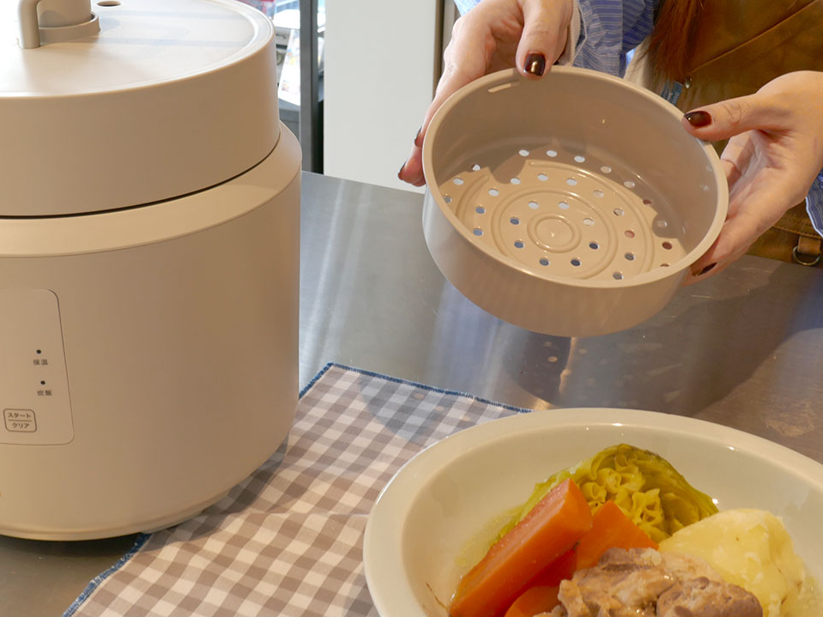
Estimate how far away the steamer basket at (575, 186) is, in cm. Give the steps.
Edges: (422, 204), (727, 204)
Actual size ≈ 16.6 cm
Apparent size = 727 - 422 = 305 px
Focal length ≈ 1200 px
Depth = focal length · actual size / apparent size = 1200 · 16.6 / 305 = 65.3 cm
